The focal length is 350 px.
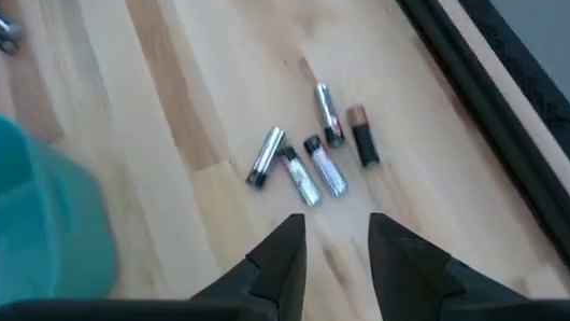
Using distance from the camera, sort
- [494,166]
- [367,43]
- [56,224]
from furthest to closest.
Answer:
1. [367,43]
2. [494,166]
3. [56,224]

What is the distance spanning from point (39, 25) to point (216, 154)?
24.0cm

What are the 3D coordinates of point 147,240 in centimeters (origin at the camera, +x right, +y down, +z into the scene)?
(-10.9, 6.4, 28.0)

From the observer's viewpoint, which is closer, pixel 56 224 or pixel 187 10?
pixel 56 224

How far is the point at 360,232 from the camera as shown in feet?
0.842

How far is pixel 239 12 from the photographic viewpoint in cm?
32.9

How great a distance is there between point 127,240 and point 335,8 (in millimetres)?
267

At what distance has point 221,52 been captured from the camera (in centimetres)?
32.0

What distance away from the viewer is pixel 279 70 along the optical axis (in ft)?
1.002

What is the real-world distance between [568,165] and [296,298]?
24.9 cm

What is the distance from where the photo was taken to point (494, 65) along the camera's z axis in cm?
26.1

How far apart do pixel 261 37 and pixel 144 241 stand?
201 millimetres

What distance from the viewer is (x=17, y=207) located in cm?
30.0

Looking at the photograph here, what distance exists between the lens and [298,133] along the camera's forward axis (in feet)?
0.939

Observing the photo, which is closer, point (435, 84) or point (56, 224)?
point (56, 224)

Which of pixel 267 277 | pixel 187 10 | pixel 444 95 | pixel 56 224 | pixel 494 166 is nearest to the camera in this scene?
pixel 267 277

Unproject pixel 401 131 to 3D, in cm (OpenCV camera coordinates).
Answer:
(9.3, -2.3, 27.3)

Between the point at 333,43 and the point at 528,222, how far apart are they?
20.7cm

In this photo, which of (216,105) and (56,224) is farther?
(216,105)

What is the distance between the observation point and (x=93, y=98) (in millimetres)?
326

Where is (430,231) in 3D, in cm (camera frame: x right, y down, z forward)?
(10.7, 5.1, 24.9)

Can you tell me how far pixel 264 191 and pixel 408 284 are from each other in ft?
0.688

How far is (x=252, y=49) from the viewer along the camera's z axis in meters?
0.316
